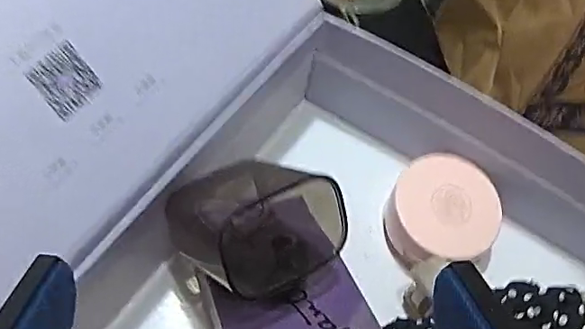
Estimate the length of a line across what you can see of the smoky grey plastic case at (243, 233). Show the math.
Physical span ≈ 5.9 cm
Edge pixels: (176, 249), (344, 210)
Span in the image = √((344 - 176)² + (249 - 210)²) = 172 px
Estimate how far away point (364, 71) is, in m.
0.242
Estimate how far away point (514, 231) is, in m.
0.238
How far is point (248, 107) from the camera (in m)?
0.212
